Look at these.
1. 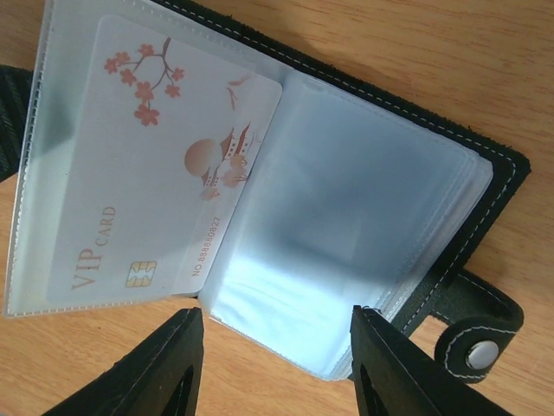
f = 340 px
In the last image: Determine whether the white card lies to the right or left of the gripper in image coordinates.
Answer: left
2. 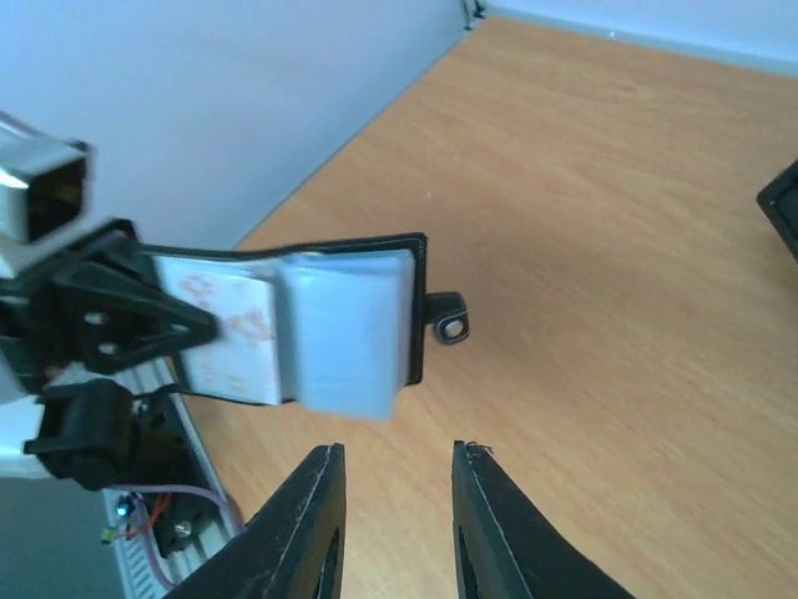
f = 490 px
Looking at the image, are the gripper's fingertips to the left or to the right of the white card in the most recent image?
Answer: right
